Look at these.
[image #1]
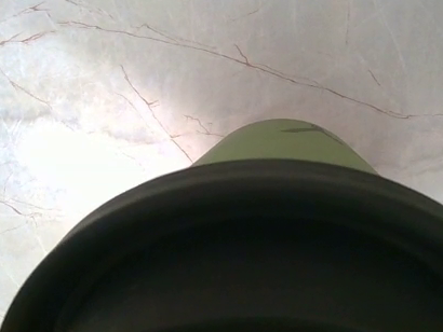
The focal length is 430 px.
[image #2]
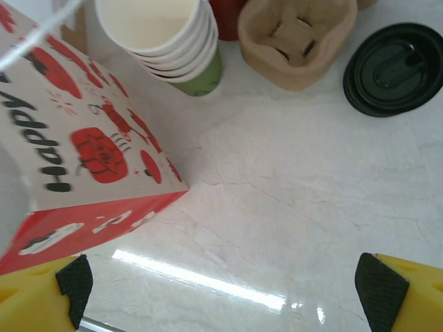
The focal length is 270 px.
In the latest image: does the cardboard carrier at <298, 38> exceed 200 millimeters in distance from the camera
Yes.
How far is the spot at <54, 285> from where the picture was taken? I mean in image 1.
Around 62 millimeters.
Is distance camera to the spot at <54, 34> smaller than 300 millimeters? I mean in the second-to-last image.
Yes.
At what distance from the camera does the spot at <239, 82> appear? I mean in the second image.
Around 369 millimeters.
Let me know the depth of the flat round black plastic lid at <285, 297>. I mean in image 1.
Around 45 millimeters.
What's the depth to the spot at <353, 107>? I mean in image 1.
Around 151 millimeters.
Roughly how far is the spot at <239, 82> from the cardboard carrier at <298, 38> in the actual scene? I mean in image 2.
Around 92 millimeters.
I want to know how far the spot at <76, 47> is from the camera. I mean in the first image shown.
Around 160 millimeters.
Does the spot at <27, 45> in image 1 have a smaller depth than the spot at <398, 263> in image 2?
No.
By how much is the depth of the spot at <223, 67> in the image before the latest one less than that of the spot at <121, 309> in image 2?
235 millimeters.
